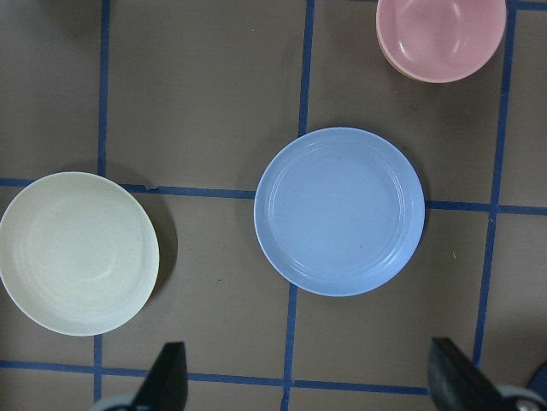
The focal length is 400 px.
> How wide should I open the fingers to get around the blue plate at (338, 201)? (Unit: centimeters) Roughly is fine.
20 centimeters
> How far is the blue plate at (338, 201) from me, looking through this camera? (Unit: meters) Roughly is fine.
0.49 meters
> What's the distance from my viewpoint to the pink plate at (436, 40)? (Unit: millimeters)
465 millimeters
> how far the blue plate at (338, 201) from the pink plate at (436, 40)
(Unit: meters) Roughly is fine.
0.22 meters
